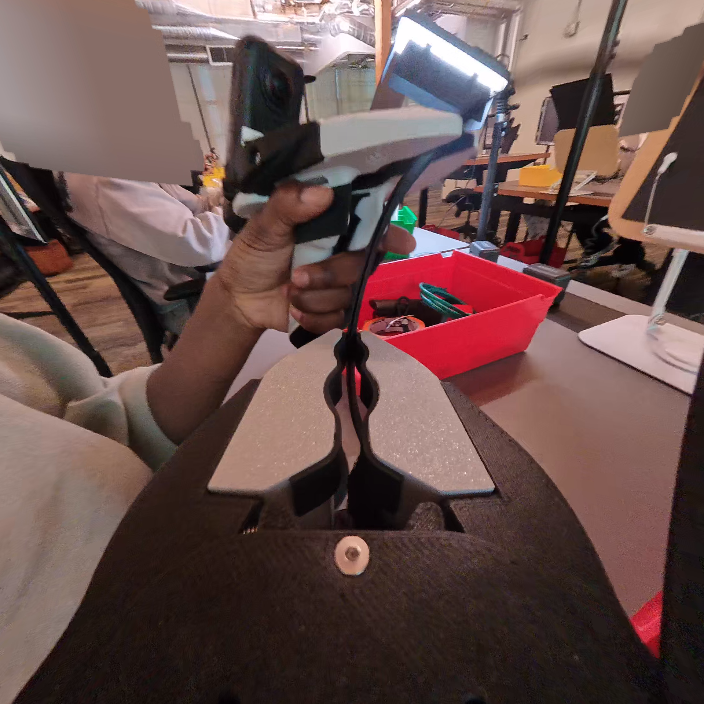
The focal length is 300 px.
**Question:** What is the distance between the point at x=391, y=483 and the point at x=633, y=21, measured point to point, in centimetres?
**Answer:** 577.6

**Question:** In this picture, how far from the camera is the point at x=319, y=266, in centimetres?
**Answer:** 17.0

**Question:** Checking: how far is the point at x=117, y=261 from my camera right now, in centimetres?
**Answer:** 85.1

